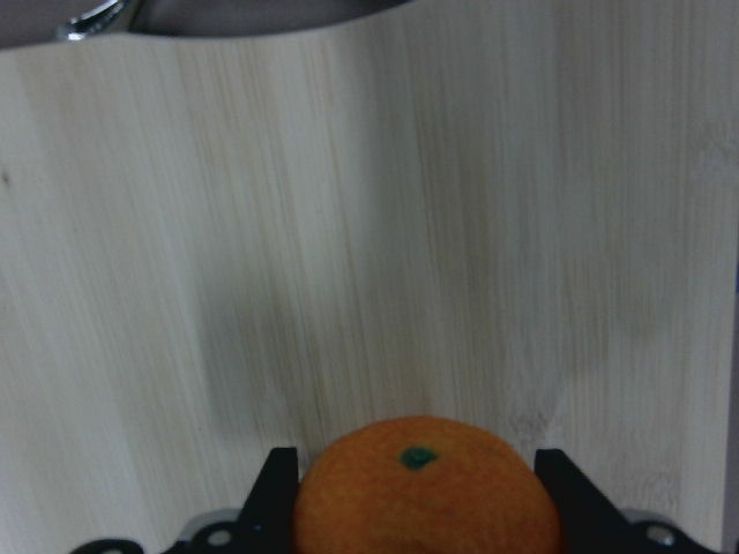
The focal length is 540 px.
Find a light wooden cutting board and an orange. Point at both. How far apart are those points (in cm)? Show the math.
Light wooden cutting board: pixel (460, 210), depth ≈ 14.9 cm
Orange: pixel (409, 485), depth ≈ 12.3 cm
Offset across the image ≈ 6.8 cm
Depth offset = 14.9 - 12.3 = 2.6 cm
Distance = √(offset across the image² + depth offset²) = √(6.8² + 2.6²) = 7.3 cm
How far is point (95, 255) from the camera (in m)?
0.145
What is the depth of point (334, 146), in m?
0.142
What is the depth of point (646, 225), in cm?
15.4
